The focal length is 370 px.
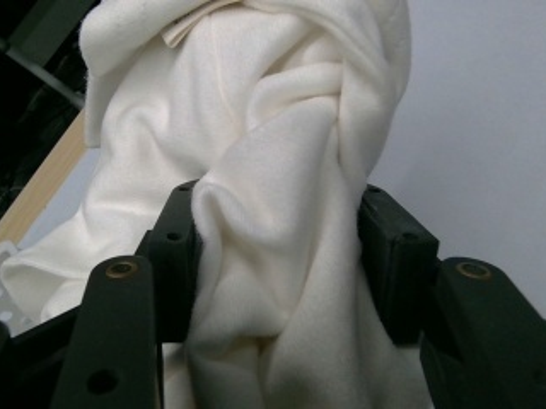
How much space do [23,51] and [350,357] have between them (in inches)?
69.50

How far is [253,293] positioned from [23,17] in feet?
5.860

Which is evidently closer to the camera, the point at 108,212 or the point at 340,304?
the point at 340,304

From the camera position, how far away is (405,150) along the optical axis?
222 millimetres

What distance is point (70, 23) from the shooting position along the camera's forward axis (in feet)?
4.835

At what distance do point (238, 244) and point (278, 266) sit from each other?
0.033 ft

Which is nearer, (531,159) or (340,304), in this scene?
(340,304)

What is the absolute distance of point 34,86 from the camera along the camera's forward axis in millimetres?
1595

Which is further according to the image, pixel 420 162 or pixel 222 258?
pixel 420 162

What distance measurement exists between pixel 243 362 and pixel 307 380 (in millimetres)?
13

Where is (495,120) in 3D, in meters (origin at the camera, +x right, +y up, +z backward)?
(0.120, 0.046, -0.208)

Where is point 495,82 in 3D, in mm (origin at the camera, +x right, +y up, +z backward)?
(125, 69, -216)

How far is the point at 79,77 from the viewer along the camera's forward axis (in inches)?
60.35

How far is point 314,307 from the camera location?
73mm

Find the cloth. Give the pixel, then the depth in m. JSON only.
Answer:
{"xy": [263, 154], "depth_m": 0.080}

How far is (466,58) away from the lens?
22.9 centimetres

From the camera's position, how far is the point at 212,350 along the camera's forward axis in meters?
0.071

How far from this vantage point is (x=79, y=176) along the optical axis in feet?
1.160
